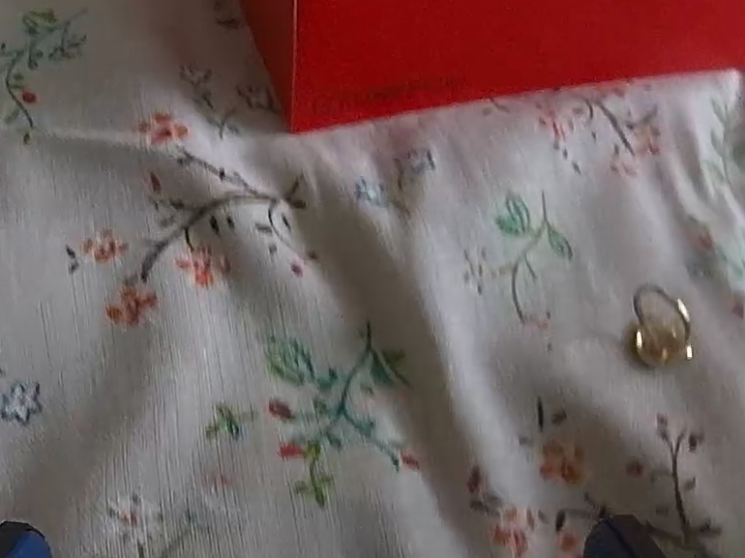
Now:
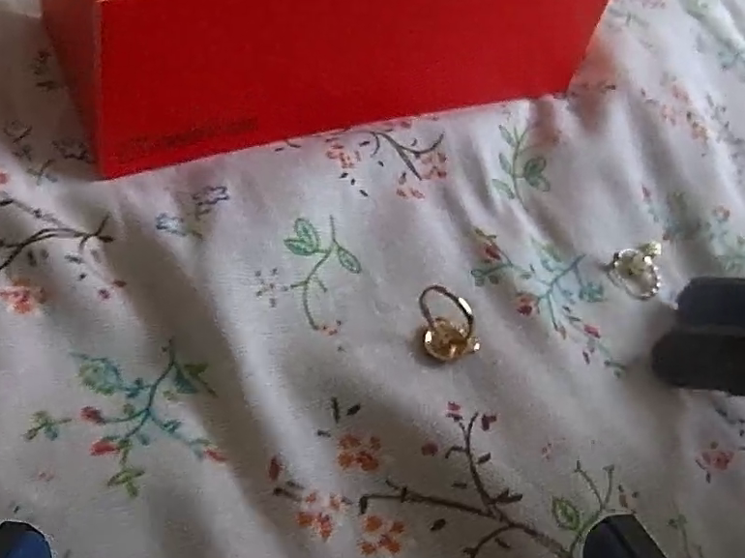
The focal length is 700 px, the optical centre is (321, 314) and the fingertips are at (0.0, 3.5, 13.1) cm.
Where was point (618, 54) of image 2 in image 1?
out of view
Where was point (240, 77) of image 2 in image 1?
[452, 32]
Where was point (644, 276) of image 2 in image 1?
out of view
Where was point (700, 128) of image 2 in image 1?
out of view
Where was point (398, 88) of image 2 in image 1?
[610, 52]
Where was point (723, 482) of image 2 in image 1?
out of view
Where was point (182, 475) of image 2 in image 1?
[375, 482]
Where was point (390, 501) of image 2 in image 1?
[587, 519]
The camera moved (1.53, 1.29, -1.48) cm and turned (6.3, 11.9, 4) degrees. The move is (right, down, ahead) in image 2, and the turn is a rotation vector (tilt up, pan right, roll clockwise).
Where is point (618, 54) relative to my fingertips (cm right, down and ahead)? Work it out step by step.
Match in image 1: out of view, so can't triangulate
Estimated depth ≈ 26.8 cm
Right of the camera ≈ 12.8 cm
Down from the camera ≈ -11.3 cm
From the fingertips = (right, down, depth) - fingertips = (12.8, -11.3, 26.8) - (0.0, 3.5, 13.1) = (12.8, -14.8, 13.7) cm
Between the fingers? no
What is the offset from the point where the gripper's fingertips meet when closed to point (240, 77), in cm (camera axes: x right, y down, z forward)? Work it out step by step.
Match in image 1: (452, 32)
Lens distortion: too large to triangulate
Estimated depth ≈ 17.7 cm
Right of the camera ≈ -2.2 cm
Down from the camera ≈ -6.3 cm
From the fingertips = (right, down, depth) - fingertips = (-2.2, -6.3, 17.7) - (0.0, 3.5, 13.1) = (-2.2, -9.8, 4.6) cm
Between the fingers? no
